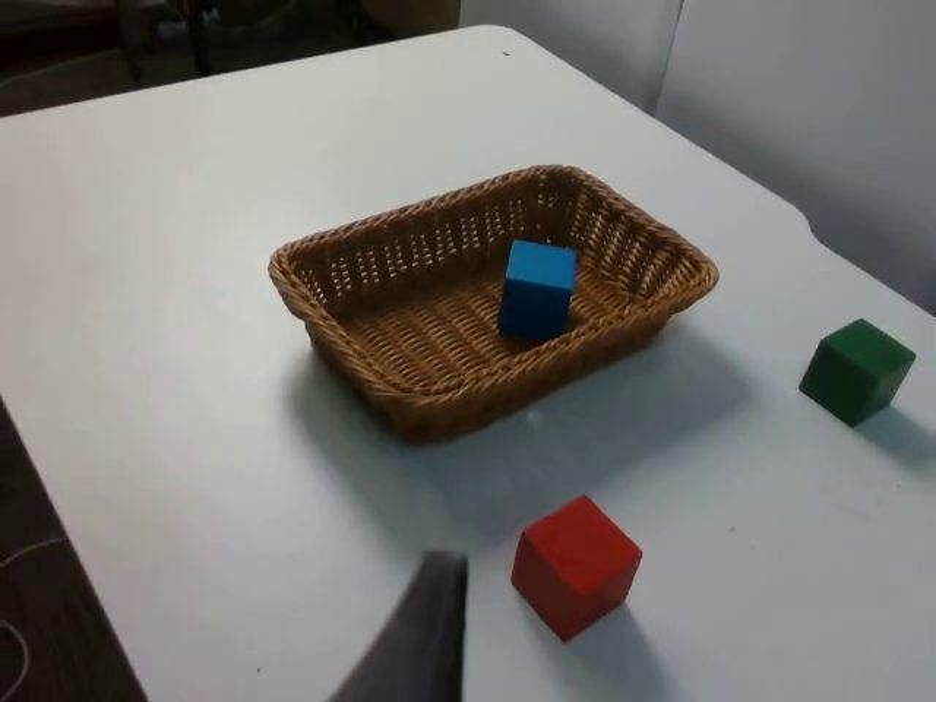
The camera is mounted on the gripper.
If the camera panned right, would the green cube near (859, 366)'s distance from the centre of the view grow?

No.

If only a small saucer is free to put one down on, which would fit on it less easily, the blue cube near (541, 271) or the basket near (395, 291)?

The basket.

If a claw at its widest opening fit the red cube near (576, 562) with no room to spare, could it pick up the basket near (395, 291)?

No.

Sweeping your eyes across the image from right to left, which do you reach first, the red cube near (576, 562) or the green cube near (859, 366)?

The green cube.

